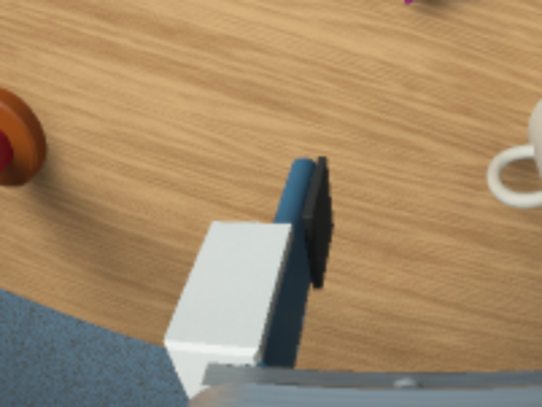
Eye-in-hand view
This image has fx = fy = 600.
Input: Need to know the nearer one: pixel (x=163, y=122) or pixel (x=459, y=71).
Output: Pixel (x=459, y=71)
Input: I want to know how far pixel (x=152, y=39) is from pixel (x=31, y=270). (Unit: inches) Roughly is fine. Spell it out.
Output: Twelve inches
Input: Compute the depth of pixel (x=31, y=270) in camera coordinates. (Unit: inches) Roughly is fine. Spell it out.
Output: Twenty-four inches
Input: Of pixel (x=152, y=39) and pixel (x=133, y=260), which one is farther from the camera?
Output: Pixel (x=133, y=260)
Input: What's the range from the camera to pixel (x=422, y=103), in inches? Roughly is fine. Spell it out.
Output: Sixteen inches
